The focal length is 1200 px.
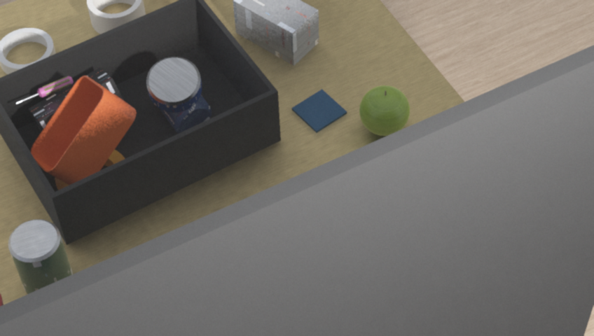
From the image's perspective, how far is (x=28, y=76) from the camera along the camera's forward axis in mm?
1900

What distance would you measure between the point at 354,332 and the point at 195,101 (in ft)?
1.731

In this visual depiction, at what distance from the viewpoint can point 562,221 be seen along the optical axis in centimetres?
160.6

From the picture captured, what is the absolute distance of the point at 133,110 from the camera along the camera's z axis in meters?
1.812

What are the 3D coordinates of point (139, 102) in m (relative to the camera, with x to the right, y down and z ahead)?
(-0.262, -0.109, 1.997)

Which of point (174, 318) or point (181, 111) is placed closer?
point (174, 318)

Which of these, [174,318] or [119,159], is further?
[119,159]

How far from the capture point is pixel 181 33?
202.2 centimetres

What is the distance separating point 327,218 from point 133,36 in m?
0.769

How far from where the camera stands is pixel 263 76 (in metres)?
1.868

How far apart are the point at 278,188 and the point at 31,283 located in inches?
24.38

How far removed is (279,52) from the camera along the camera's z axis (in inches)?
80.39

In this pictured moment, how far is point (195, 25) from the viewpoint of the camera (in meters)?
2.027

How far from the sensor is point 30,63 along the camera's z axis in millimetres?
2029

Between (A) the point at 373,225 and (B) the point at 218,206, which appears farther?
(B) the point at 218,206

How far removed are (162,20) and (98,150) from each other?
0.961ft

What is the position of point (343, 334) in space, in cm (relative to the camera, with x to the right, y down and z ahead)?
(5.9, 21.2, 152.8)
